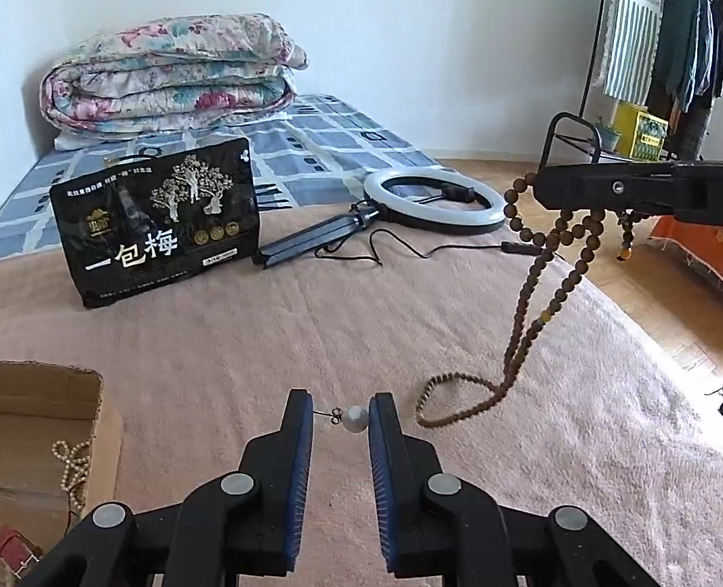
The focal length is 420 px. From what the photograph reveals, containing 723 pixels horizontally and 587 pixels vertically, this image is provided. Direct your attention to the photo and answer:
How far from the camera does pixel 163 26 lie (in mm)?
835

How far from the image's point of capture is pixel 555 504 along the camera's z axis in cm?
28.3

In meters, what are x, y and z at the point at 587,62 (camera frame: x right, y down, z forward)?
(1.328, -1.328, 1.890)

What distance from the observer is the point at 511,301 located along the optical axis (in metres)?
0.499

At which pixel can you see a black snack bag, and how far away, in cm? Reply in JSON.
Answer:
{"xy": [157, 224], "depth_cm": 42.2}

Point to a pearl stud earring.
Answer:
(353, 417)

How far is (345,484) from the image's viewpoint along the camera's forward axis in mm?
288

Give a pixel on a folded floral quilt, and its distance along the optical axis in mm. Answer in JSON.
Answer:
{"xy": [173, 74], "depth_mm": 914}

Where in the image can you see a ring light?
(435, 200)

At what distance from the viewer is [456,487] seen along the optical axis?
0.253ft

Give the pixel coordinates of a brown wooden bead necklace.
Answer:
(523,305)

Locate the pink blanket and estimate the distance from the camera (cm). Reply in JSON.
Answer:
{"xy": [268, 332], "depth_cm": 41.2}

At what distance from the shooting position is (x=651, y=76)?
1643 millimetres

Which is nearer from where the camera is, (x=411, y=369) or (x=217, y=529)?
(x=217, y=529)

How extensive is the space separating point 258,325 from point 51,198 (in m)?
0.259

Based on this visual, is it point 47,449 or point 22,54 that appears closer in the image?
point 47,449

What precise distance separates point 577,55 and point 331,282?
227.7 cm

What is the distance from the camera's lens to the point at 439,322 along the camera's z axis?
1.488 feet

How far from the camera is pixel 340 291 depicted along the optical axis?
18.96 inches

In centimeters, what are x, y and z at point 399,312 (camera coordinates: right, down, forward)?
(4.2, 2.0, 46.1)

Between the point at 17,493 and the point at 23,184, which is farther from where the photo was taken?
the point at 23,184

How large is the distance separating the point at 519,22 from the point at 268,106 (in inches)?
56.36

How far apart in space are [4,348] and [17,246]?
0.897ft
